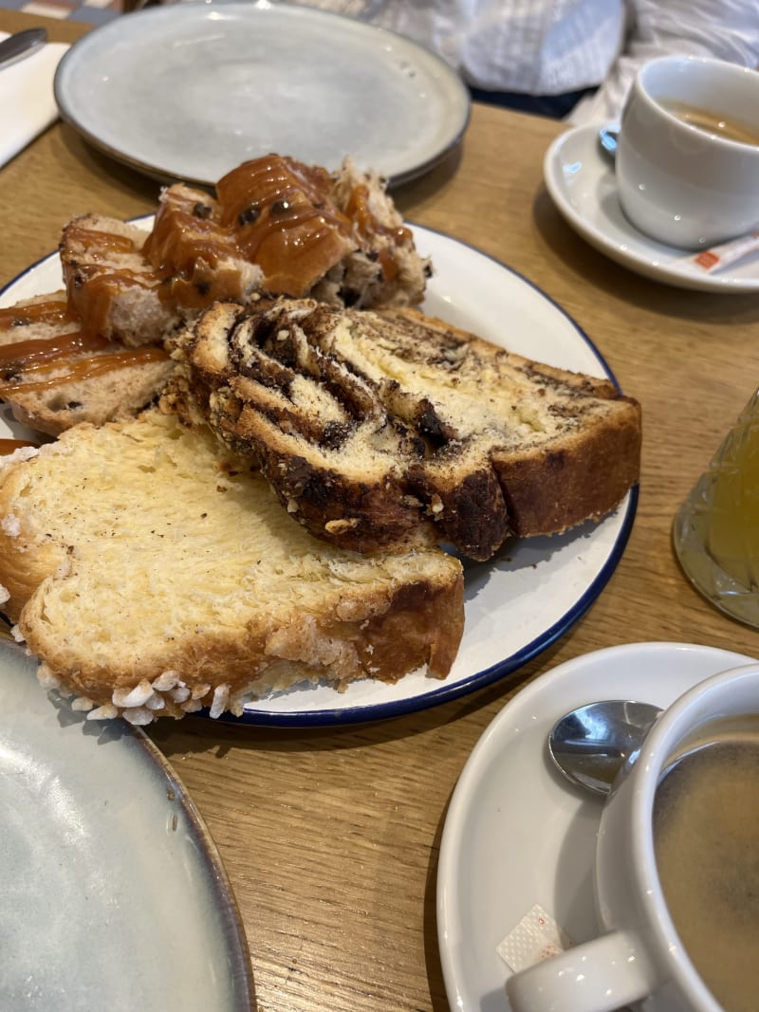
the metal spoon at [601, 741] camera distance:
234 mm
